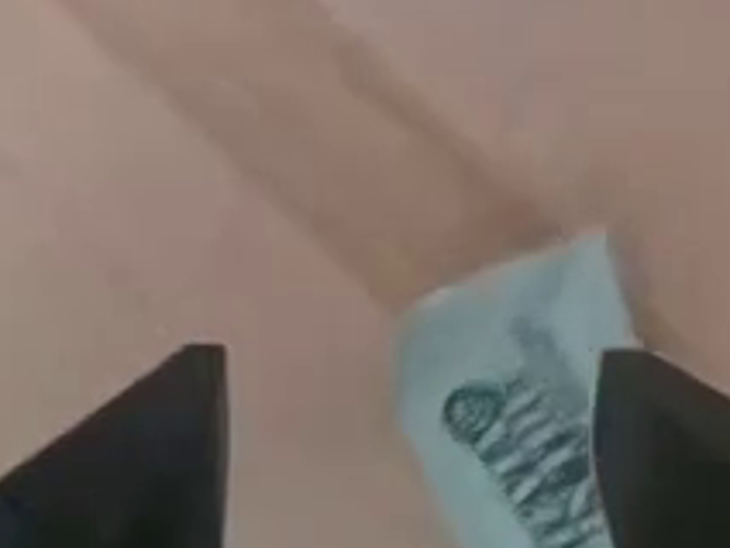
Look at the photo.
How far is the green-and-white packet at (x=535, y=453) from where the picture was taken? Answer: 16.8 centimetres.
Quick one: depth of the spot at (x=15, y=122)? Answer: 16.5 centimetres.
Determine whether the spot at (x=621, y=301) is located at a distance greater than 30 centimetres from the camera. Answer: Nope.
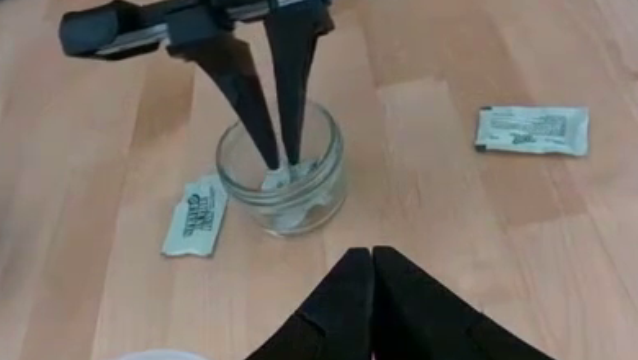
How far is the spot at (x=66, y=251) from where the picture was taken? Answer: 34.8 centimetres.
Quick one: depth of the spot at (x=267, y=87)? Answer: 40.7 centimetres.
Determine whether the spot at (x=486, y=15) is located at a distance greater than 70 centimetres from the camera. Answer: Nope.
